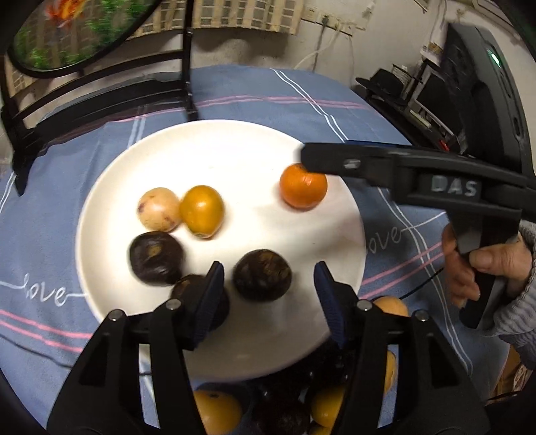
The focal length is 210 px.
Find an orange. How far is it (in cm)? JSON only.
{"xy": [303, 187], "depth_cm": 17.7}
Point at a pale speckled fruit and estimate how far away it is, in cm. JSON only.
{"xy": [158, 209], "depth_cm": 14.7}
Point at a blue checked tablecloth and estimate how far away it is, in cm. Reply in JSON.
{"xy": [254, 87], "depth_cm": 34.9}
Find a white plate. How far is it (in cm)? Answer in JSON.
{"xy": [217, 151], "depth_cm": 22.7}
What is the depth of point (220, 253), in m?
0.166
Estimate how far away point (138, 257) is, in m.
0.124
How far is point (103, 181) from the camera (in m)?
0.152
